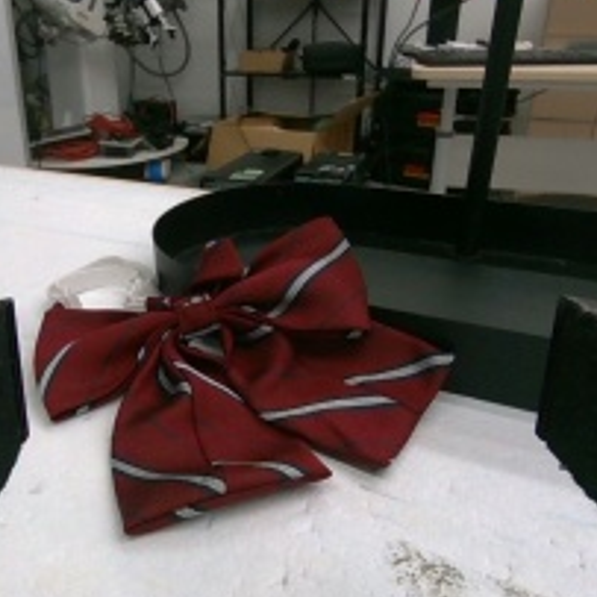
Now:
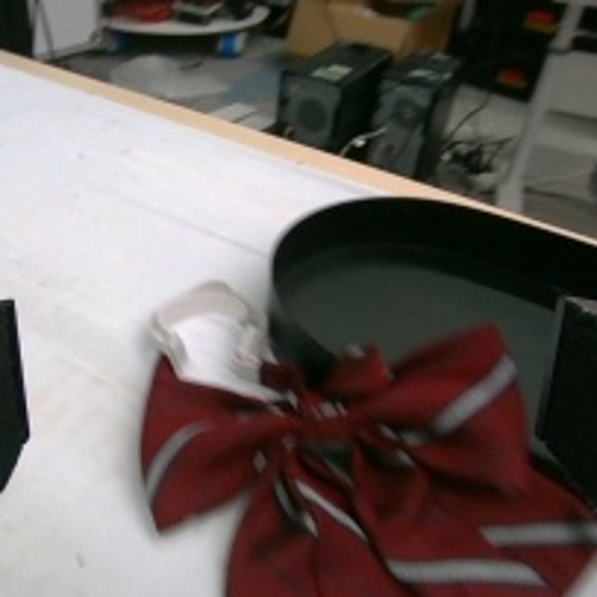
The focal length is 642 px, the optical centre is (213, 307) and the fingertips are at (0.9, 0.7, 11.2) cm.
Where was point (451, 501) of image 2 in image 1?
[314, 363]
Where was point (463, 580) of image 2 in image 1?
[324, 410]
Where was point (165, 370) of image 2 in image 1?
[56, 309]
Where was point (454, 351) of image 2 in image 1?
[298, 241]
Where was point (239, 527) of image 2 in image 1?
[124, 404]
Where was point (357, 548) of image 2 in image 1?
[230, 403]
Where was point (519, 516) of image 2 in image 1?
[374, 366]
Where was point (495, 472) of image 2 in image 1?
[341, 321]
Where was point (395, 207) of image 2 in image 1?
[268, 193]
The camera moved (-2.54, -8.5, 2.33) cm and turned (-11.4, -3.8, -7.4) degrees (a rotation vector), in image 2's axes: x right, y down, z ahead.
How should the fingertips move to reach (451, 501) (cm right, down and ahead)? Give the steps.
Same point in image 1: (314, 363)
Lens distortion: small
Without the rotation = (314, 363) rotated by (11.4, 3.8, 7.4) degrees = (358, 251)
Shift in y = 251 - 501 = -250 px
Pixels from centre = 251 - 307 = -56 px
Depth = (focal length * move down - pixels from centre * move ahead) / shift = (642 * (-8.5) - (-56) * 2.33) / (-250) = (-5457 - (-130.48)) / (-250) = -5326.52 / (-250) = 21.3 cm
Right of the camera = (x - centre x) * depth / focal length = (451 - 213) * 21.3 / 642 = 7.9 cm
Down from the camera = (y - centre y) * depth / focal length = (501 - 307) * 21.3 / 642 = 6.4 cm
From the fingertips = (right, down, depth) - fingertips = (7.9, 6.4, 21.3) - (0.9, 0.7, 11.2) = (7.0, 5.7, 10.1) cm
Between the fingers? no
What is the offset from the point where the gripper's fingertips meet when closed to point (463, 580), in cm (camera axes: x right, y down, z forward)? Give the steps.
Same point in image 1: (324, 410)
Lens distortion: small
Without the rotation = (324, 410) rotated by (11.4, 3.8, 7.4) degrees = (361, 298)
Shift in y = 298 - 580 = -282 px
Pixels from centre = 298 - 307 = -9 px
Depth = (focal length * move down - pixels from centre * move ahead) / shift = (642 * (-8.5) - (-9) * 2.33) / (-282) = (-5457 - (-20.97)) / (-282) = -5436.03 / (-282) = 19.3 cm
Right of the camera = (x - centre x) * depth / focal length = (463 - 213) * 19.3 / 642 = 7.5 cm
Down from the camera = (y - centre y) * depth / focal length = (580 - 307) * 19.3 / 642 = 8.2 cm
From the fingertips = (right, down, depth) - fingertips = (7.5, 8.2, 19.3) - (0.9, 0.7, 11.2) = (6.6, 7.5, 8.1) cm
Between the fingers? no
